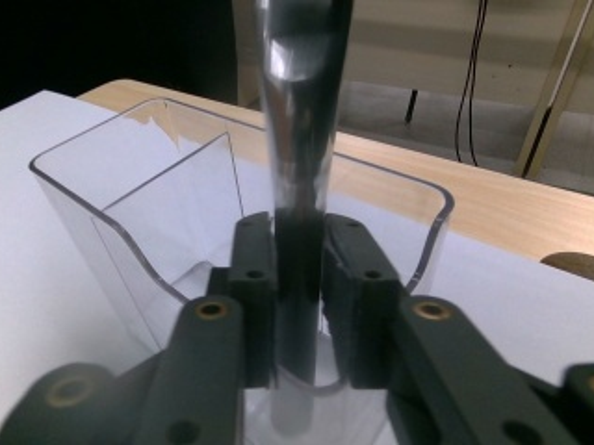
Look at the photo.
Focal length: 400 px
When you look at this photo, can you tell me which of the two, the spot at (552, 56) or the pen near (299, 186), is positioned farther away from the camera that took it?
spot at (552, 56)
Taking depth into account, what's the distance between the pen near (299, 186) and the organizer near (145, 214)? I need it in cm.
7.7
the depth at the organizer near (145, 214)? I need it in cm.
13.6
Can you tell how far the spot at (309, 310) is from the camera? I need it in cm.
9.4
